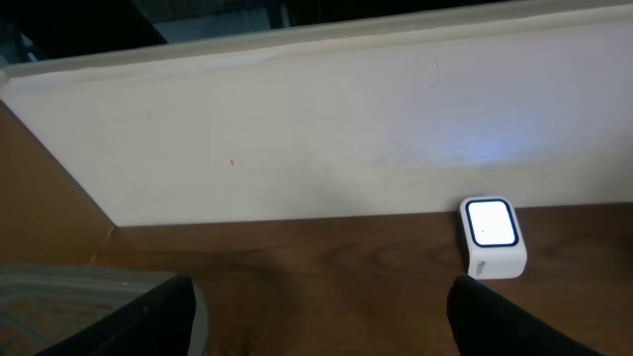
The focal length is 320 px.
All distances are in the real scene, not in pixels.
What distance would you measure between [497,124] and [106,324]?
1.901ft

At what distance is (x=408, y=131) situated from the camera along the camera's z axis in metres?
0.540

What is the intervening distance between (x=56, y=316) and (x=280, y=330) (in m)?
0.305

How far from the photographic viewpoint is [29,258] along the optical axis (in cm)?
56.1

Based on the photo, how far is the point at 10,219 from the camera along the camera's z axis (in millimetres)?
535

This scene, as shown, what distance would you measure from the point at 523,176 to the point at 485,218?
130mm

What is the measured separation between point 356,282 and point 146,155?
18.00 inches

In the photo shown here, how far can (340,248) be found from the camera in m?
0.635

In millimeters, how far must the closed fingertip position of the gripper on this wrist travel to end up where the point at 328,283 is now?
514

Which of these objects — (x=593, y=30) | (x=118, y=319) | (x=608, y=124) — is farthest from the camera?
(x=608, y=124)

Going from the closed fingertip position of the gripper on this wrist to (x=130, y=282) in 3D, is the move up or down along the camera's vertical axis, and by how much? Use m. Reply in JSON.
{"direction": "down", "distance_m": 0.065}

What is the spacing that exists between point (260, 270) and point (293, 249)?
0.075 meters

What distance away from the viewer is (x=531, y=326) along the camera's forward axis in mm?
64

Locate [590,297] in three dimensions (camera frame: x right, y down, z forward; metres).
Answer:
(0.431, 0.188, 0.504)

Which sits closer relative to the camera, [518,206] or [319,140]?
[319,140]

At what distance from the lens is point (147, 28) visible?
48.6 centimetres

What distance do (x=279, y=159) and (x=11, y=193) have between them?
1.489ft

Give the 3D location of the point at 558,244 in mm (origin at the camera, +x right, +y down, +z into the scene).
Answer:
(434, 120, 576)

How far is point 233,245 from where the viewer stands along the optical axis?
676 millimetres

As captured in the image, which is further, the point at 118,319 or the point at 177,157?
the point at 177,157

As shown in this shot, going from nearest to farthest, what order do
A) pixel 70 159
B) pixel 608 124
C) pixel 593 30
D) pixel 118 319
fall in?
pixel 118 319
pixel 593 30
pixel 608 124
pixel 70 159

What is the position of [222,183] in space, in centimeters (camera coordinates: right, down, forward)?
(-19.5, 1.0, 64.6)

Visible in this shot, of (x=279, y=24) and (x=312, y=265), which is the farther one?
(x=312, y=265)

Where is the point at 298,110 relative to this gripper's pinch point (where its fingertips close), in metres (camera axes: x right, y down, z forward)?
(-0.033, -0.145, 0.428)

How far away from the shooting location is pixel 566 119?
50.8 cm

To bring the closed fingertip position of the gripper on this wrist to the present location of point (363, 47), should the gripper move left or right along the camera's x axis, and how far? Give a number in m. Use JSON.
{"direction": "right", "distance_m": 0.064}

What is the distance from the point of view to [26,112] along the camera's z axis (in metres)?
0.550
